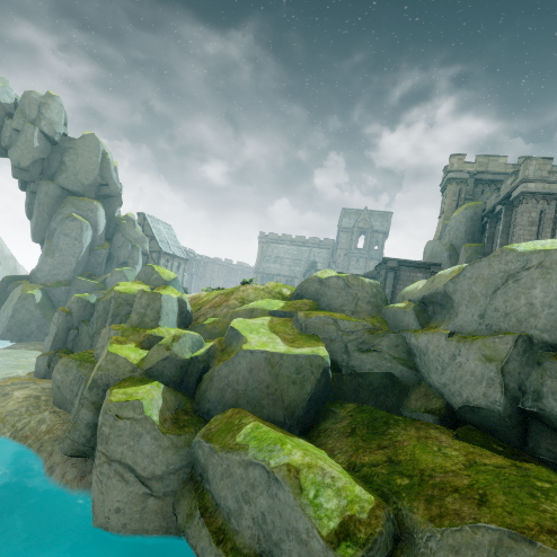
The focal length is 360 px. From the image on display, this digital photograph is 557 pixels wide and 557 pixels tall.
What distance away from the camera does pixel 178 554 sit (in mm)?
11002

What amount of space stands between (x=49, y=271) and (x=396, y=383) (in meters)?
40.2

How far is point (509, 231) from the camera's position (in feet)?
76.9

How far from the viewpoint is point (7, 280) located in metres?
41.4

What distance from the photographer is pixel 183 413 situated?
13.1 m

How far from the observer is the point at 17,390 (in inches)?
754

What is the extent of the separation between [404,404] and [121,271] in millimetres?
35951

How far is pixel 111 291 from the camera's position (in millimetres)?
23870

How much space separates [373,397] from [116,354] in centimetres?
1016

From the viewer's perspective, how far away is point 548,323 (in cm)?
993

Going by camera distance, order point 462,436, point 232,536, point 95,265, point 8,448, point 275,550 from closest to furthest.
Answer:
1. point 275,550
2. point 232,536
3. point 462,436
4. point 8,448
5. point 95,265

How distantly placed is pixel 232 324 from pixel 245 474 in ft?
25.0

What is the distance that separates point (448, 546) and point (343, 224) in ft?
226

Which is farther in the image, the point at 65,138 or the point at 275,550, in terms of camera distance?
the point at 65,138

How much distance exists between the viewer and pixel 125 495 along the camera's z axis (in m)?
10.9

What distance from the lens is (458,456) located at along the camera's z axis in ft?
29.9

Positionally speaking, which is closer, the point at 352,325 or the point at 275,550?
the point at 275,550

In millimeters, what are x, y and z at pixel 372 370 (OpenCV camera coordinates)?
(3799, 3785, 14452)

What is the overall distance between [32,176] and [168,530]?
146ft

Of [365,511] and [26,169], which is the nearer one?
[365,511]

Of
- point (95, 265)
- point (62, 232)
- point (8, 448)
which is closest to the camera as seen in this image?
point (8, 448)

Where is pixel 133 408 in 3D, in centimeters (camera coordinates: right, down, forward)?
(-474, 430, 1141)

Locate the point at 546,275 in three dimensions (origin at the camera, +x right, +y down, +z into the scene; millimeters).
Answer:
(7585, -22, 10439)
